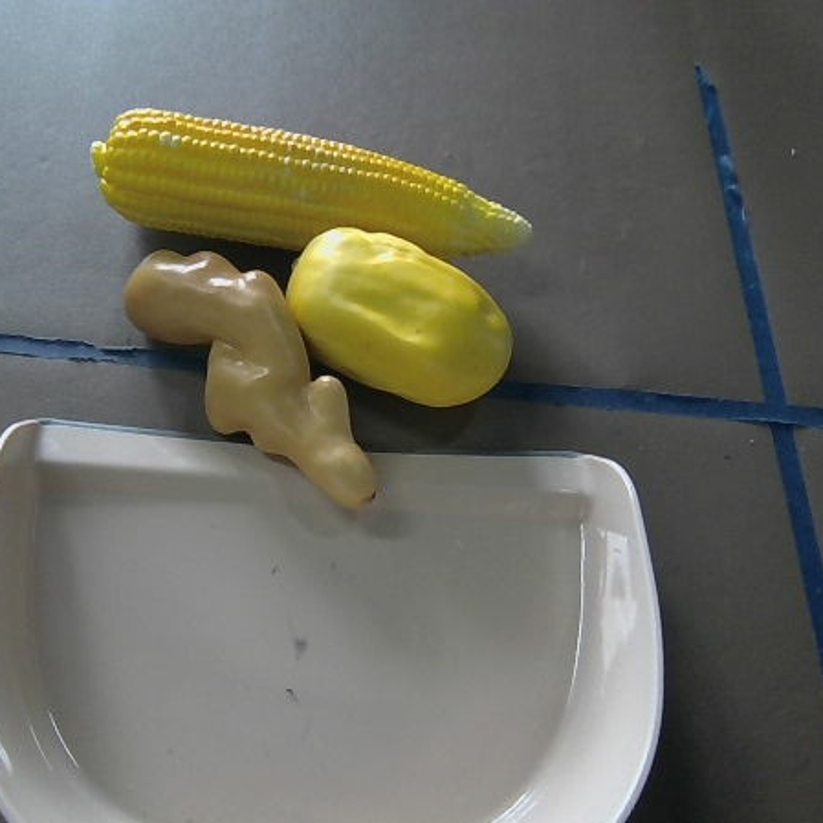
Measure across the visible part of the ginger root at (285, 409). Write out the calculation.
Actual size ≈ 13.0 cm
Opposite edges: (164, 251), (361, 507)
Size in pixels = √((361 - 164)² + (507 - 251)²) = 323 px
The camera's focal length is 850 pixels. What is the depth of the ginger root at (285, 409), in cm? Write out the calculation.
Depth = focal length × actual size / size in pixels = 850 × 13.0 / 323 = 34.2 cm
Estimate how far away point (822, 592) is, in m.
0.336
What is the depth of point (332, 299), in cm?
32.1
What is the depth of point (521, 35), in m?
0.461
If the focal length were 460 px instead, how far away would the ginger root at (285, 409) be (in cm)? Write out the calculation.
Depth = focal length × actual size / size in pixels = 460 × 13.0 / 323 = 18.5 cm
